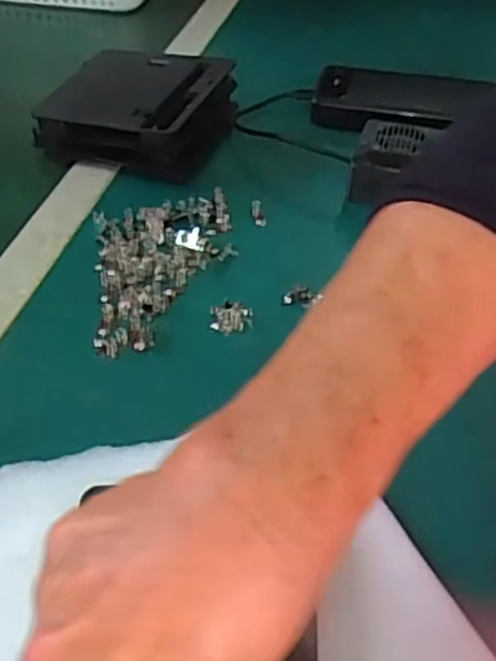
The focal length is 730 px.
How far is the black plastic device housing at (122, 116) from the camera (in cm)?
59.7
